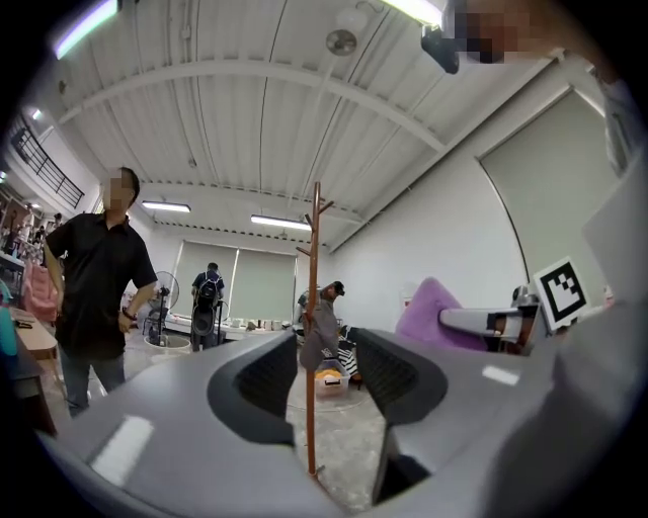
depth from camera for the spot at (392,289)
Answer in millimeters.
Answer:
2219mm
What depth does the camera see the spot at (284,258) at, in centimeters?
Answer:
435.7cm
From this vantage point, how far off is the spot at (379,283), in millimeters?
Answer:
2528mm
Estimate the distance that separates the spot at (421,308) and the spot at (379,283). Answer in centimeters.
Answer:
247.1cm
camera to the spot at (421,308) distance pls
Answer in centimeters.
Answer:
19.6cm
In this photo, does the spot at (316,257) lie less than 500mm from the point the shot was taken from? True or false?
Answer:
false
